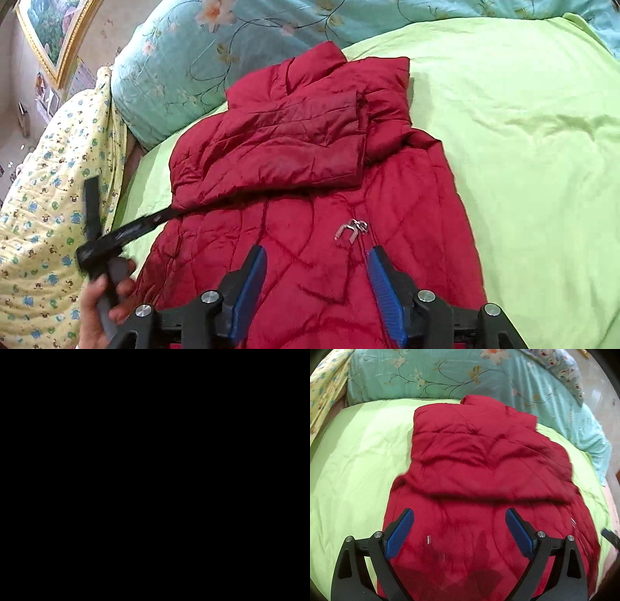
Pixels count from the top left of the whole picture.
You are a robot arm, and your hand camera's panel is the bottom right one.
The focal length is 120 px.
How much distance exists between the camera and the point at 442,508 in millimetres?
161

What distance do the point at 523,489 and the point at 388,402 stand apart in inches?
18.98

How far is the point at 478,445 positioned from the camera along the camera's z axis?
0.552 ft

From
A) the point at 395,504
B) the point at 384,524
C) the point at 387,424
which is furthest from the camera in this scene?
the point at 387,424

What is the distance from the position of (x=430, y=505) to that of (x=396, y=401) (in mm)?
398

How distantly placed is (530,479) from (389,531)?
0.201 m

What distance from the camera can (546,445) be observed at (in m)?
0.202

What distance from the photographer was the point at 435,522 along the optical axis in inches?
5.79

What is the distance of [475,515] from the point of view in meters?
0.160

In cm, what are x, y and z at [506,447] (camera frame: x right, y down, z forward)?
(7.5, -4.7, 17.7)

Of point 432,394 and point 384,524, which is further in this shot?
point 432,394

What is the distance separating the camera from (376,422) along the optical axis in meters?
0.263

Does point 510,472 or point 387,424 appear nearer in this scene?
point 510,472

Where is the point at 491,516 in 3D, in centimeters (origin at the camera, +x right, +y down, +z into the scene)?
(4.6, 5.8, 16.3)

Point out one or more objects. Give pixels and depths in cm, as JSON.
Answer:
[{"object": "green bedsheet", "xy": [358, 457], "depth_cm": 20.3}, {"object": "red padded jacket", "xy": [484, 469], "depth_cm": 16.9}]

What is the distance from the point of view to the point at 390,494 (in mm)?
173

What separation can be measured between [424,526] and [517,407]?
19.69 inches

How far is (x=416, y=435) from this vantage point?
18.3cm
